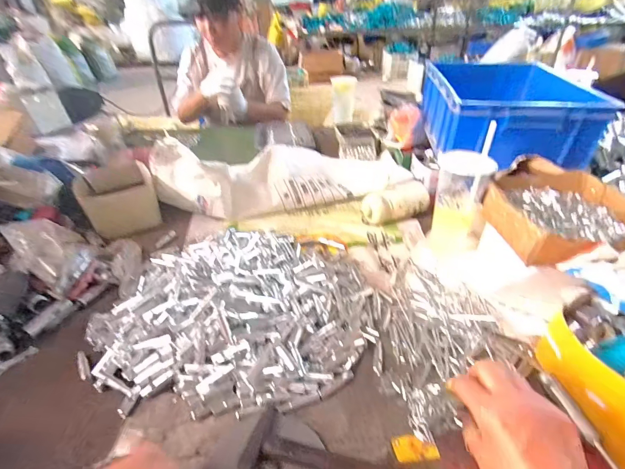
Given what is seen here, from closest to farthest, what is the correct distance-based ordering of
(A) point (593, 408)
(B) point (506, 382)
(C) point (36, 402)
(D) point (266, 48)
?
1. (B) point (506, 382)
2. (A) point (593, 408)
3. (C) point (36, 402)
4. (D) point (266, 48)

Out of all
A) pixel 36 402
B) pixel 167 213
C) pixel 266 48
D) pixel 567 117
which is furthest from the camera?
pixel 266 48

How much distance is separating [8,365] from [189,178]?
1.360 ft

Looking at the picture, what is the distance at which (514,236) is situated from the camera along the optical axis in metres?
0.48

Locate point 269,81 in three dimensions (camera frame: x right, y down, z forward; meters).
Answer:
(-0.180, -0.649, 1.432)

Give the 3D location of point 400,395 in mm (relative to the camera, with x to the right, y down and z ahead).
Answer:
(107, 195, 410)

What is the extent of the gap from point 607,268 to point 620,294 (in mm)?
52

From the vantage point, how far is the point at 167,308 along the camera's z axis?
1.556 feet

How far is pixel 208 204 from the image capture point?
2.418 ft

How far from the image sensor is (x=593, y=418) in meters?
0.36

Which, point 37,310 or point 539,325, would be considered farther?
point 37,310

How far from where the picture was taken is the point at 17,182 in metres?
0.62

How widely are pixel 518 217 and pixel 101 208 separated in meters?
0.75

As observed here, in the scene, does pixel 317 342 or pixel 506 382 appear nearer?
pixel 506 382

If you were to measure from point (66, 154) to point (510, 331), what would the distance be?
3.769 feet

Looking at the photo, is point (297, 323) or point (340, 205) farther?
point (340, 205)

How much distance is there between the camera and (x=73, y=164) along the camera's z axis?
0.85 m

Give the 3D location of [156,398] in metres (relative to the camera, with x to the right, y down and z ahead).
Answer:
(-0.193, 0.203, 0.419)

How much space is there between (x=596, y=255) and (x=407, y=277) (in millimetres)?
256

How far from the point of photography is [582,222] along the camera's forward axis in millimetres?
515

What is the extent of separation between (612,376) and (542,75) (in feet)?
2.88

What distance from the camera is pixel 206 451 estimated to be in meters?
0.37

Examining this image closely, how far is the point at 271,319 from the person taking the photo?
0.45m
